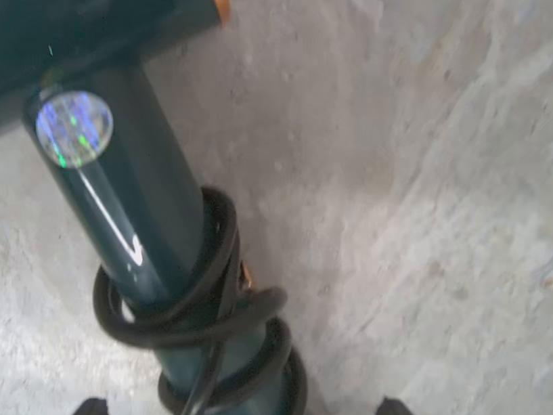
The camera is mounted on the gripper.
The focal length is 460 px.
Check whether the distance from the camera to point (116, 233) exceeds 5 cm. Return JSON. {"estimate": true}
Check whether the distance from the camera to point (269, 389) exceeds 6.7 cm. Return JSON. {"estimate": true}
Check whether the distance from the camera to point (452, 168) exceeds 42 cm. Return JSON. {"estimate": false}
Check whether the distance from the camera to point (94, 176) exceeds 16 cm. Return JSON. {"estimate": false}
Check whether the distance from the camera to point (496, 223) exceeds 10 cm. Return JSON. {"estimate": true}
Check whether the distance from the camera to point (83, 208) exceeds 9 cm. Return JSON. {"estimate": true}
